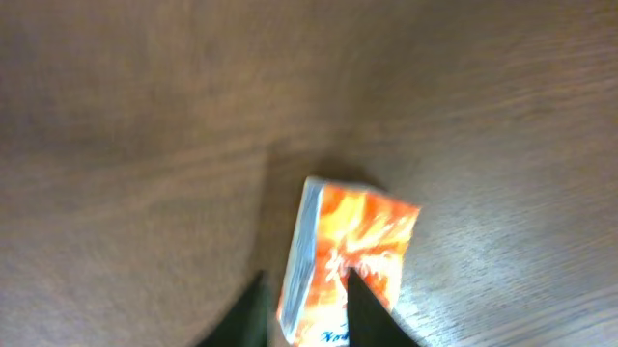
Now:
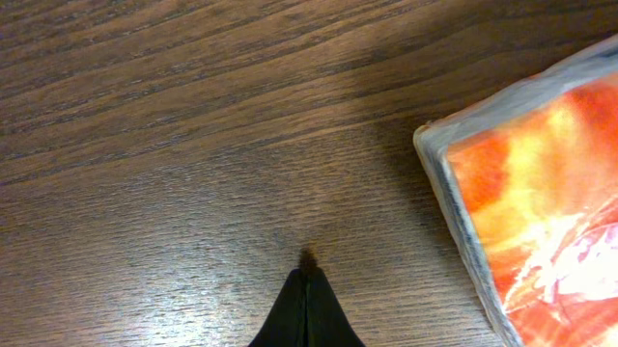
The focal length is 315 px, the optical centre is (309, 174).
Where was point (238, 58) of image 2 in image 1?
[175, 148]
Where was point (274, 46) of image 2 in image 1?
[198, 143]
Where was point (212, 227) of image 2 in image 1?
[148, 257]
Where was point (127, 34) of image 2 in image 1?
[97, 130]
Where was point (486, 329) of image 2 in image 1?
hidden
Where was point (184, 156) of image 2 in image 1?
[131, 208]
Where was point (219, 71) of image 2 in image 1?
[161, 156]
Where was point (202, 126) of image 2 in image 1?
[146, 188]
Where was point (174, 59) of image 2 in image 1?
[130, 147]
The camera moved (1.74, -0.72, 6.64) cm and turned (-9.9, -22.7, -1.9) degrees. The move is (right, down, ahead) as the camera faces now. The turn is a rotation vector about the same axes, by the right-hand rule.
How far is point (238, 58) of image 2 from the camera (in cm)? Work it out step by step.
In image 1: (175, 148)
Lens distortion: small
With the camera's turn undone = (175, 148) rotated by (9.9, 22.7, 1.9) degrees = (307, 93)
Disparity in x = 307 - 238 = 69 px
Pixels from centre = 307 - 309 = -2 px
Depth = (focal length * move right - pixels from centre * move ahead) / disparity = (315 * 1.74 - (-2) * 6.64) / 69 = (548.1 - (-13.28)) / 69 = 561.38 / 69 = 8.1 cm
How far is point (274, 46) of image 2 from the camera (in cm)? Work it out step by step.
In image 1: (198, 143)
Lens distortion: small
With the camera's turn undone = (198, 143) rotated by (9.9, 22.7, 1.9) degrees = (328, 88)
Disparity in x = 328 - 274 = 54 px
Pixels from centre = 328 - 309 = 19 px
Depth = (focal length * move right - pixels from centre * move ahead) / disparity = (315 * 1.74 - 19 * 6.64) / 54 = (548.1 - 126.16) / 54 = 421.94 / 54 = 7.8 cm
